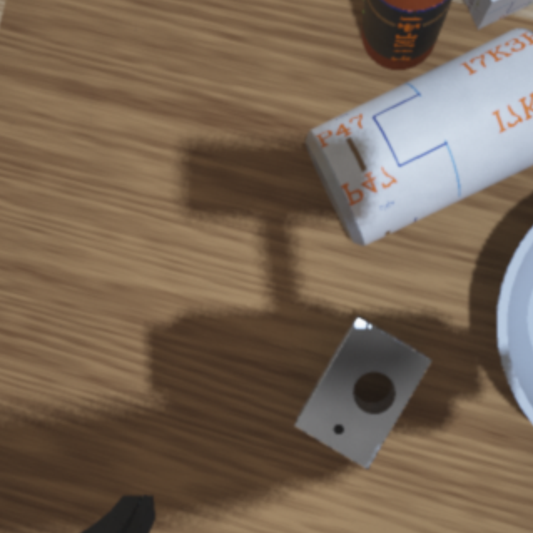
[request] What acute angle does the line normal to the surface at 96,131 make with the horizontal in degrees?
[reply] 90 degrees.
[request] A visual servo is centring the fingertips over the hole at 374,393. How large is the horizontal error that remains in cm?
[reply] 1.3 cm.
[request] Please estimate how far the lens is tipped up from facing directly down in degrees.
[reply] 8 degrees.
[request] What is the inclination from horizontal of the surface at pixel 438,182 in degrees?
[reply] 44 degrees.
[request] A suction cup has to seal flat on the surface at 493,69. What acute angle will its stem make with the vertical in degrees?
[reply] 25 degrees.
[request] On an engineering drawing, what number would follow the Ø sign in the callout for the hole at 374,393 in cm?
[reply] 2.3 cm.
